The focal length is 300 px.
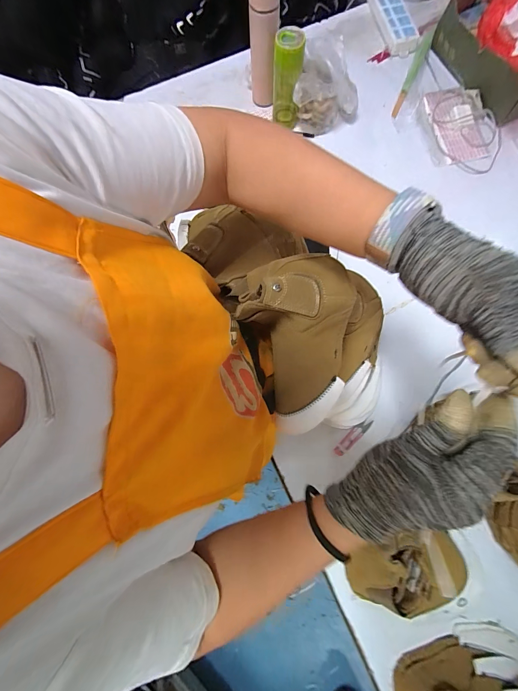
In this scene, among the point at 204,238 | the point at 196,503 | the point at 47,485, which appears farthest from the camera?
the point at 204,238

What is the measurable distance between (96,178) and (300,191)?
15.9 cm

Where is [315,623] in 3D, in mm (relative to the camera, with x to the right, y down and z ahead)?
(238, 1178, 1277)

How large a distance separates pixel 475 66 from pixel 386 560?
3.887ft

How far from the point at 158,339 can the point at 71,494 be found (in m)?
0.112

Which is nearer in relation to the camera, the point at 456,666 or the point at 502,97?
the point at 456,666

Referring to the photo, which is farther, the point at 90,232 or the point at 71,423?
the point at 90,232

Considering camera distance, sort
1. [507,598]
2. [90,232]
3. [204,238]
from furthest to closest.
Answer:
[507,598] > [204,238] > [90,232]

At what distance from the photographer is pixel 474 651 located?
53.4cm

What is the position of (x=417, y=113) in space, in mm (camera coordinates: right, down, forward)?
(431, -628, 817)

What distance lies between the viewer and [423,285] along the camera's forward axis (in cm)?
22.2

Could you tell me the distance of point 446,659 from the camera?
0.530 metres

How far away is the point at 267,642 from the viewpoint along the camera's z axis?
1283mm

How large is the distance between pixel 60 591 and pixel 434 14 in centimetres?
154.2

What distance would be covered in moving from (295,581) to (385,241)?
299 millimetres

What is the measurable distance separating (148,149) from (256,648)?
1778 millimetres

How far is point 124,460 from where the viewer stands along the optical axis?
19.3 centimetres

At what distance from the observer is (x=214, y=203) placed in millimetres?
323

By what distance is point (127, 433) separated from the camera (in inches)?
7.79

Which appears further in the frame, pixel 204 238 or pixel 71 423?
pixel 204 238

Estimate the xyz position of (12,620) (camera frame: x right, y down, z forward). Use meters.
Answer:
(-0.116, 0.129, 0.142)

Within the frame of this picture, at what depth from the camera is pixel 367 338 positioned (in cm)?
48.1

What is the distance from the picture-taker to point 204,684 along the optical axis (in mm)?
1133
